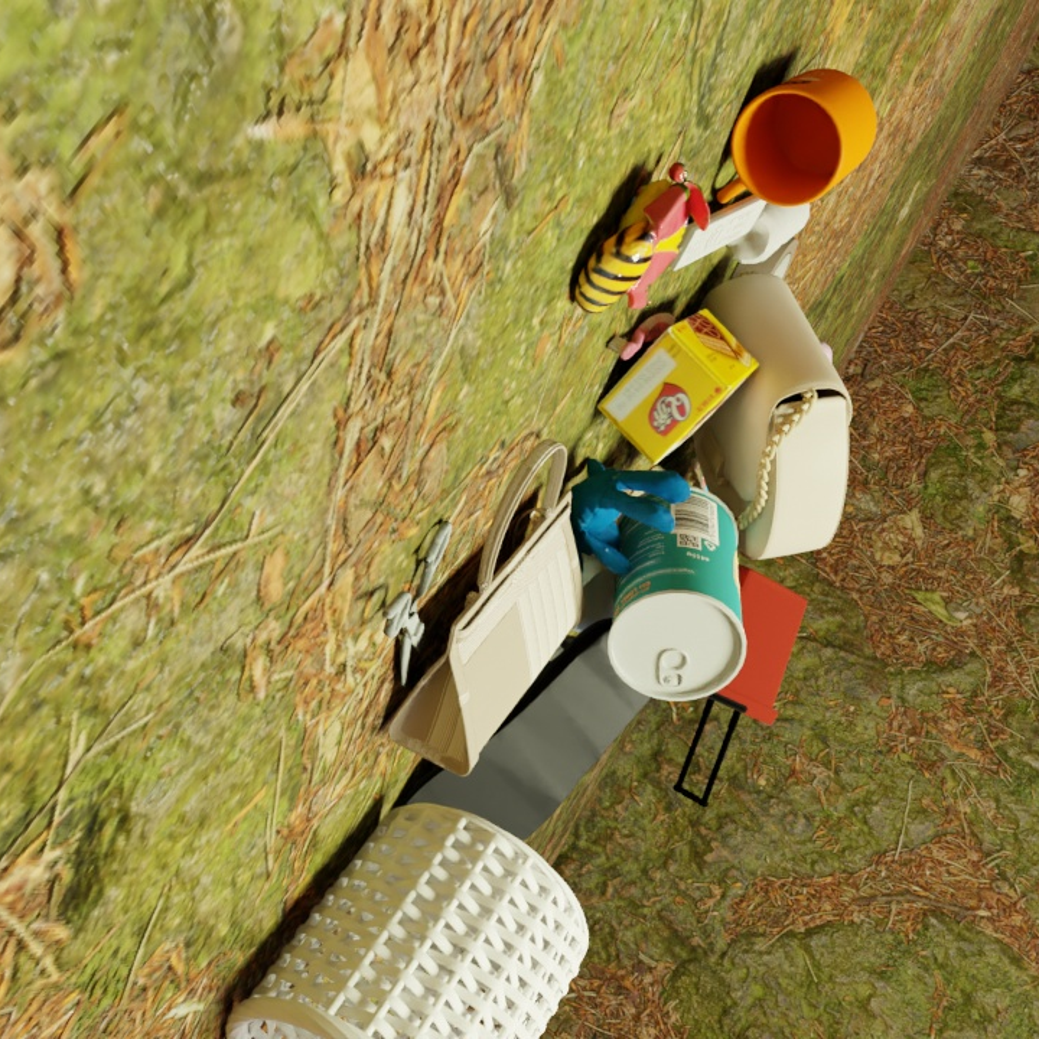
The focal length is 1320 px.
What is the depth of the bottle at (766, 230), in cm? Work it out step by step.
Opposite edges: (741, 264), (801, 204)
Real size ≈ 6.8 cm
Size in the image = √((801 − 741)² + (264 − 204)²) = 85 px
Depth = focal length × real size / size in the image = 1320 × 6.8 / 85 = 105.6 cm
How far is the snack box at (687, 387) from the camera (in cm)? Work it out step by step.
Opposite edges: (623, 436), (729, 331)
Real size ≈ 10.9 cm
Size in the image = √((729 − 623)² + (436 − 331)²) = 149 px
Depth = focal length × real size / size in the image = 1320 × 10.9 / 149 = 96.6 cm
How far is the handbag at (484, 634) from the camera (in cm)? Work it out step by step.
Opposite edges: (566, 448), (414, 753)
Real size ≈ 22.0 cm
Size in the image = √((566 − 414)² + (753 − 448)²) = 341 px
Depth = focal length × real size / size in the image = 1320 × 22.0 / 341 = 85.2 cm
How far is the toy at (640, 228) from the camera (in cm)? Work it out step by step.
Opposite edges: (686, 171), (579, 307)
Real size ≈ 9.8 cm
Size in the image = √((686 − 579)² + (307 − 171)²) = 173 px
Depth = focal length × real size / size in the image = 1320 × 9.8 / 173 = 74.8 cm
